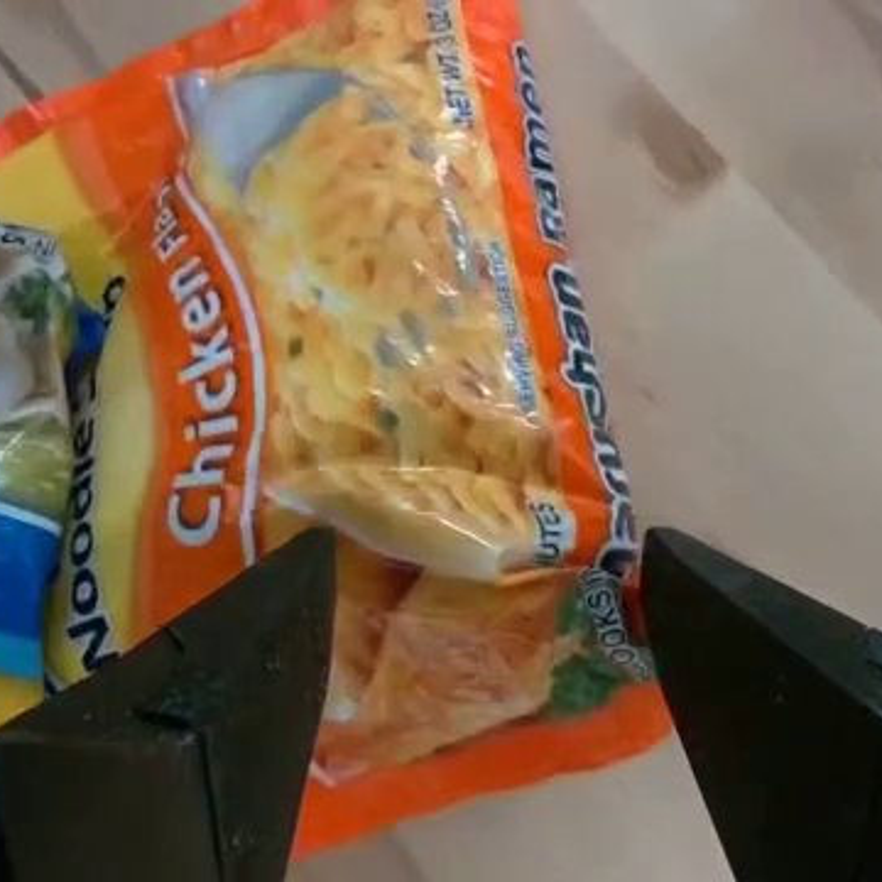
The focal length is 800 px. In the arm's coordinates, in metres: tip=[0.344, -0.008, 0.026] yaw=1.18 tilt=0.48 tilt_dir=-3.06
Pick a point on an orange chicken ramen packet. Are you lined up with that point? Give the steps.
Orange chicken ramen packet: pixel (385, 420)
Spot straight below the gripper: (511, 578)
Offset right in the picture ≈ -0.016 m
Offset up in the picture ≈ 0.021 m
Picture right, in the arm's axes = (cos(yaw), sin(yaw)) = (cos(1.18), sin(1.18)) = (0.381, 0.925)
Picture up, in the arm's axes = (-sin(yaw), cos(yaw)) = (-0.925, 0.381)
Move = offset right × picture right + offset up × picture up = -0.016 × (0.381, 0.925) + 0.021 × (-0.925, 0.381) = (-0.026, -0.007) m
Goal = tip + move = (0.344, -0.008) + (-0.026, -0.007) = (0.318, -0.015) m
Distance to move = √((-0.026)² + (-0.007)²) = 0.027 m
Lined up (within 0.02 m)? 0.027 ≥ 0.02, so no
